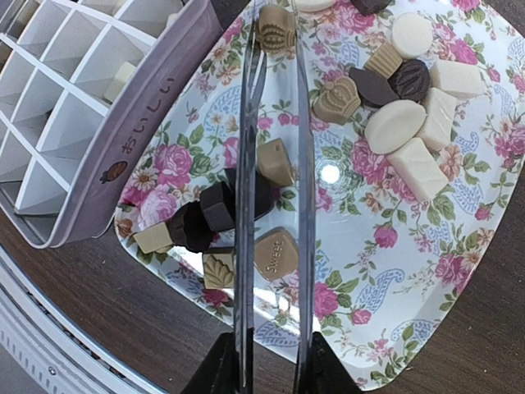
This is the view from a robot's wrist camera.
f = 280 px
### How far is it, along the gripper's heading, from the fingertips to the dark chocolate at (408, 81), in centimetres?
about 9.3 cm

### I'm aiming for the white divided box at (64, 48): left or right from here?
left

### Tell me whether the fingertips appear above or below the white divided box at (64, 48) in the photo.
below

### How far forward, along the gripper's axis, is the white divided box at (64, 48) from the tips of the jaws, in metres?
about 0.103 m

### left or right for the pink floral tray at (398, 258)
right

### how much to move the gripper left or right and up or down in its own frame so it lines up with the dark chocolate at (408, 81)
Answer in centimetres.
right by 8.2 cm, up by 9.2 cm

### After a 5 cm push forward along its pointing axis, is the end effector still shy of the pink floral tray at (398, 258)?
yes

